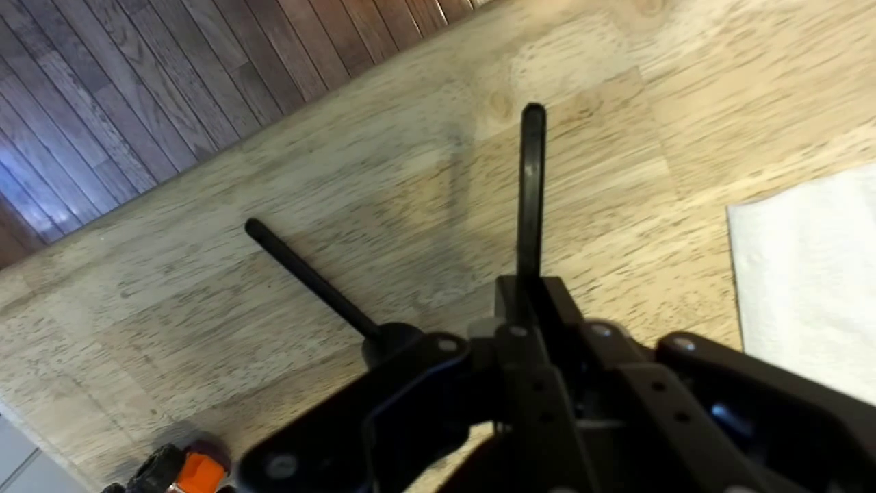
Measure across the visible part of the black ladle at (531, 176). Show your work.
Physical size ~ 5.7 cm
Endpoints: (527, 279), (534, 102)
Apparent size = sqrt((534 - 527)**2 + (279 - 102)**2) = 177 px
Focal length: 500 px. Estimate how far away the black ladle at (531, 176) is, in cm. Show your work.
Depth = focal length * physical size / apparent size = 500 * 5.7 / 177 = 16.1 cm
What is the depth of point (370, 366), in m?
0.252
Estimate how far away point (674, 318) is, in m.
0.249
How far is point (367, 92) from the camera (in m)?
0.207
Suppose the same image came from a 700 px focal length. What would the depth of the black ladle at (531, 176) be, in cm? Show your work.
Depth = focal length * physical size / apparent size = 700 * 5.7 / 177 = 22.5 cm
